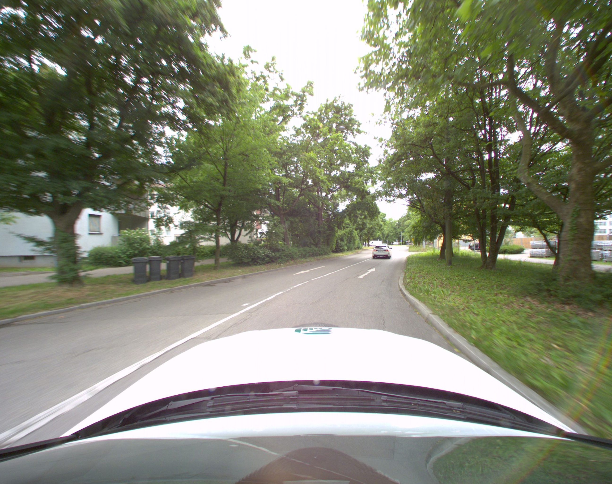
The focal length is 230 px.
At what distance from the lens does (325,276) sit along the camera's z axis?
1078 cm

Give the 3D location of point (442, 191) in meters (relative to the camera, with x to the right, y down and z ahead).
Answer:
(7.80, -2.88, 13.51)

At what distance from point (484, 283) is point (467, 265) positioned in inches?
281

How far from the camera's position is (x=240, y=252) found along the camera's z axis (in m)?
13.8

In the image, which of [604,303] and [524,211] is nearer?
[604,303]

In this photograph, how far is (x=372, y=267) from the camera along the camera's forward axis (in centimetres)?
1500

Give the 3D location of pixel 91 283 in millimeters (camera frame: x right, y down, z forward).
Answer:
(-7209, 1379, 7562)

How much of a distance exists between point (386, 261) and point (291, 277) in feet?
37.9

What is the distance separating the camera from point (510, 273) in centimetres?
1051

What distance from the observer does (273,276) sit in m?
11.1

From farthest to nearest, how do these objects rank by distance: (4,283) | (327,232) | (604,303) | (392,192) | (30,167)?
1. (327,232)
2. (392,192)
3. (4,283)
4. (30,167)
5. (604,303)

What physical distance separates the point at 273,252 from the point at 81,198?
10.0 meters

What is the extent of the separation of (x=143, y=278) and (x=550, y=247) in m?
33.4

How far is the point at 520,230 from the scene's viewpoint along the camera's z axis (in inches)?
577

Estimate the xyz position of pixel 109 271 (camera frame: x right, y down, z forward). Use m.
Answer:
(-10.92, 1.65, 12.48)

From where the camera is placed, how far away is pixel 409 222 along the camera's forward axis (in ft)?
152

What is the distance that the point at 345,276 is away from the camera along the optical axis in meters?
10.8

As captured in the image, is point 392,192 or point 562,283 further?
point 392,192

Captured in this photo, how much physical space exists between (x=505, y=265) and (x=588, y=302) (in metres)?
11.1

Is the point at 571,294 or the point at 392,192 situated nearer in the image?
the point at 571,294

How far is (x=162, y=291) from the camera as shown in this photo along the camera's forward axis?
7506 mm

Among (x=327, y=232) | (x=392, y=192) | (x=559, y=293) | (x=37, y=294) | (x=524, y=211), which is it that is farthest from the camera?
(x=327, y=232)

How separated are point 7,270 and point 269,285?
15550mm
